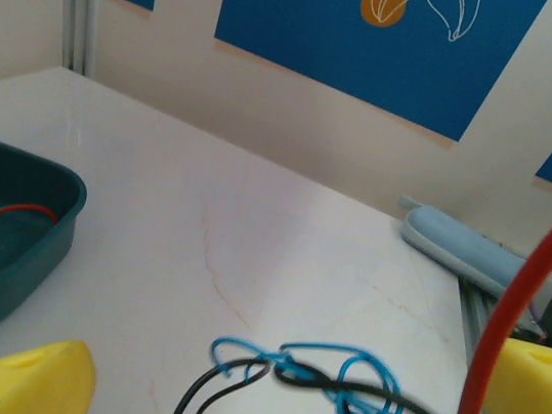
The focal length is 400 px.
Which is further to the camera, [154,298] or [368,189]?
[368,189]

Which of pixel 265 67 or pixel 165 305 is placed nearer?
pixel 165 305

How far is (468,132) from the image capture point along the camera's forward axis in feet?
1.973

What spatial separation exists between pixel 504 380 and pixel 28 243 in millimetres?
386

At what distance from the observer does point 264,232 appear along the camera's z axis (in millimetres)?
488

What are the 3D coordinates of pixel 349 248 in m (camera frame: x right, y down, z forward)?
(0.095, 0.053, 0.517)

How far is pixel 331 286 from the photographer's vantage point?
447 millimetres

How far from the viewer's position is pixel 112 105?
622 millimetres

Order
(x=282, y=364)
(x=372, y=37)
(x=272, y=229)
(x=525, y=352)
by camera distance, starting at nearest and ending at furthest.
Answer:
(x=525, y=352)
(x=282, y=364)
(x=272, y=229)
(x=372, y=37)

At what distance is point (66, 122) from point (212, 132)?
24.4 cm

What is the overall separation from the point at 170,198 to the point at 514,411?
0.442 metres

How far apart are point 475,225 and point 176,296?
51.8 centimetres

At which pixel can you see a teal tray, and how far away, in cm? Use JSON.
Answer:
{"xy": [55, 211], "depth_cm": 37.5}

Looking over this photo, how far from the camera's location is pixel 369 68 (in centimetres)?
60.0

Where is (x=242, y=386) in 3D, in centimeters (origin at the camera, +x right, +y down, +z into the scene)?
(-2.7, 14.3, 31.8)

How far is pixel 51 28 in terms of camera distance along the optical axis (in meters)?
0.648

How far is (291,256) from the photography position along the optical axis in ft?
1.534

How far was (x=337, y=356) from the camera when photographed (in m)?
0.372
